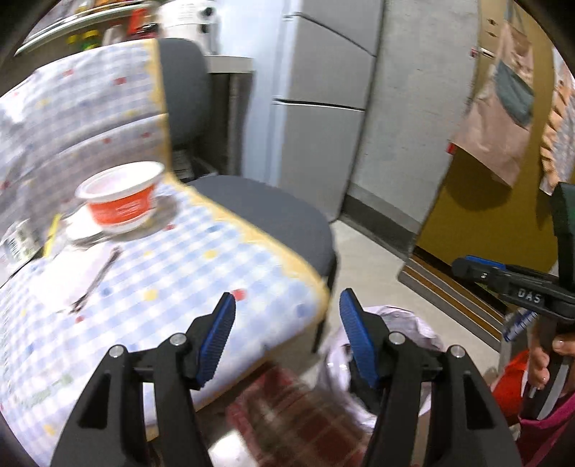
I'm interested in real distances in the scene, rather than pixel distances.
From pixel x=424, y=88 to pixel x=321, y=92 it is 0.531 m.
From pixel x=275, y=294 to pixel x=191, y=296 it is 0.091 m.
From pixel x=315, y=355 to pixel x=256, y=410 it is 0.457 m.
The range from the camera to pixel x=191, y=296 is 0.215 m.
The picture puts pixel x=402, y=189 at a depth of 0.956 m.
